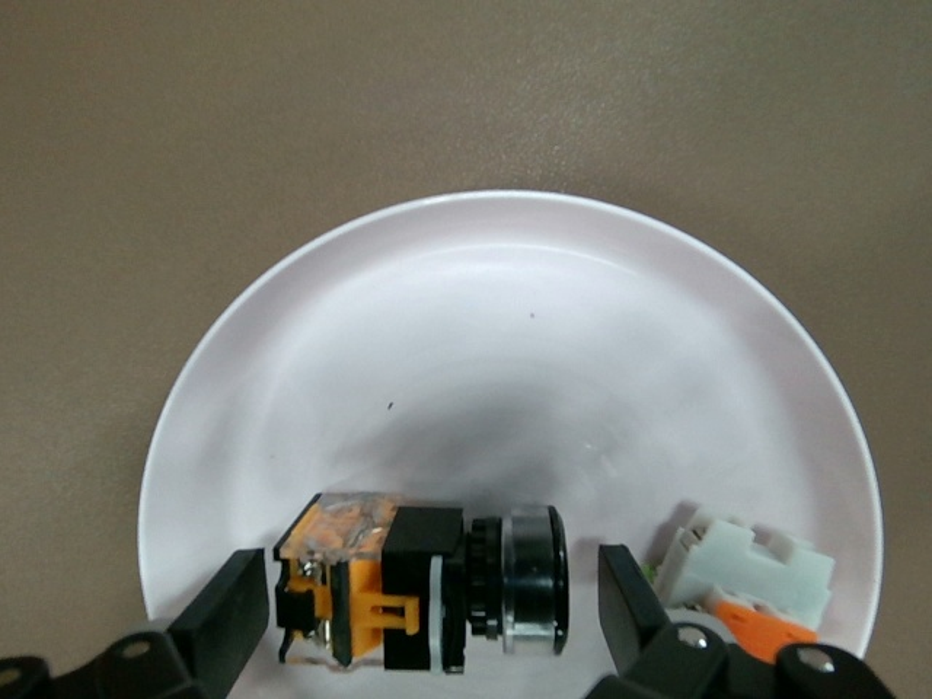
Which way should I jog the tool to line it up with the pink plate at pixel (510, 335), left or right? Right
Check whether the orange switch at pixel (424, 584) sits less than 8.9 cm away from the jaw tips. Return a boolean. True
